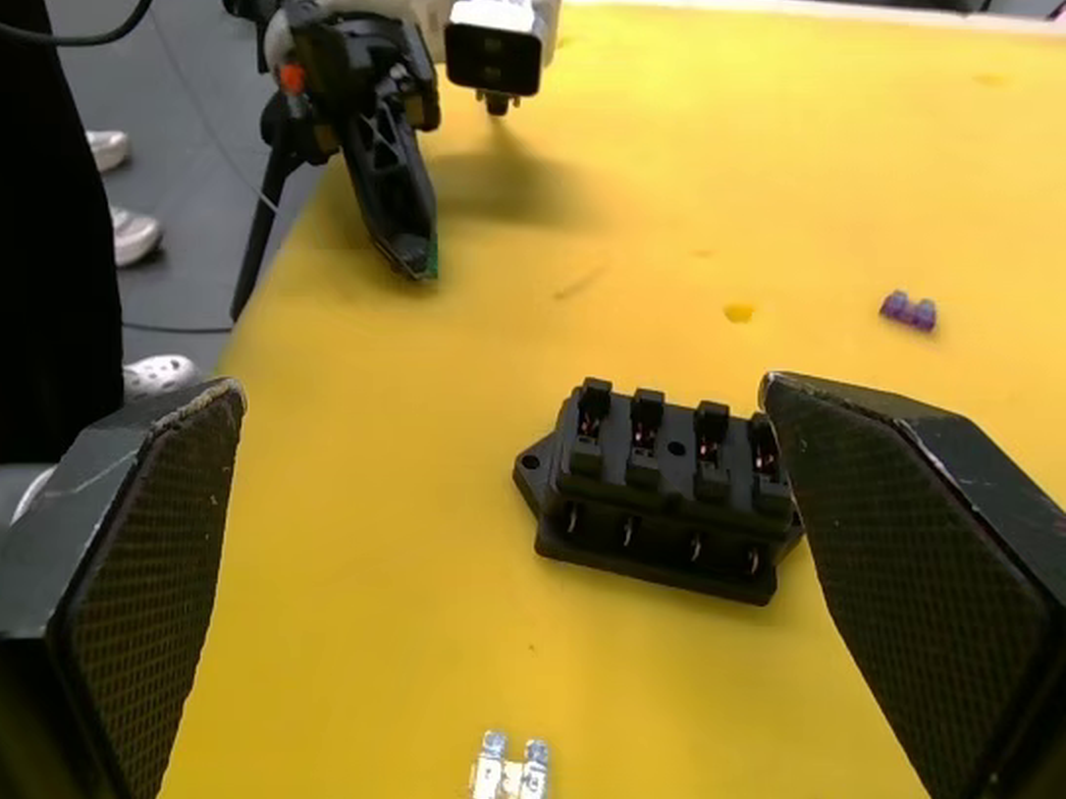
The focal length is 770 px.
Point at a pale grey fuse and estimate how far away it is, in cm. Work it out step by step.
Location: (511, 776)
Edges: (474, 772), (548, 772)
Span in pixels = 548 - 474 = 74 px
Actual span ≈ 1.7 cm
Distance from the camera = focal length × actual span / span in pixels = 770 × 1.7 / 74 = 17.7 cm
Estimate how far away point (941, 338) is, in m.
0.282
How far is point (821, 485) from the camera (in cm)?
9.0
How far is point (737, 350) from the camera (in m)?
0.277
